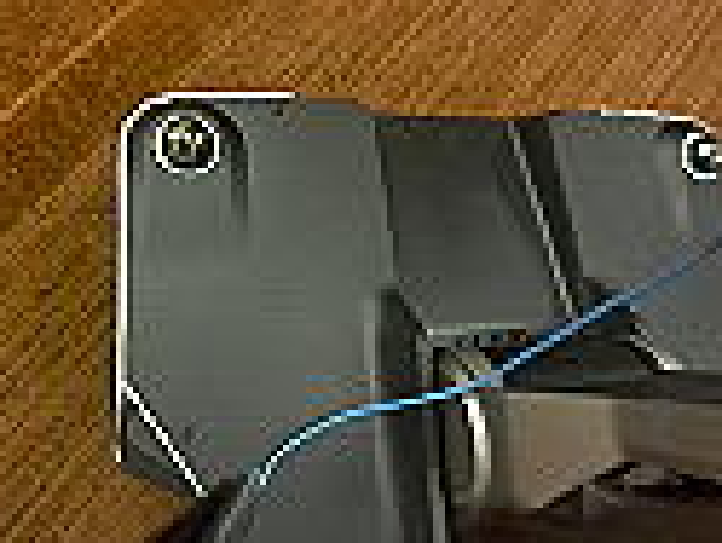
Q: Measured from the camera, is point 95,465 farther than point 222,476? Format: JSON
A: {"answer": true}
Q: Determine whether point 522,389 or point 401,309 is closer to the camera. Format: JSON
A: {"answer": "point 522,389"}
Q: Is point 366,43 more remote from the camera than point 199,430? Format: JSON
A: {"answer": true}
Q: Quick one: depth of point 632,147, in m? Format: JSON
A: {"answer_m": 0.570}
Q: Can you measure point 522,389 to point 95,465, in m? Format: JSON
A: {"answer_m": 0.540}
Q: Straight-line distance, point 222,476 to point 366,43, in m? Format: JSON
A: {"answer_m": 0.667}
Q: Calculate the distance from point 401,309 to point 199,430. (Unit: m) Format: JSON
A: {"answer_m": 0.191}
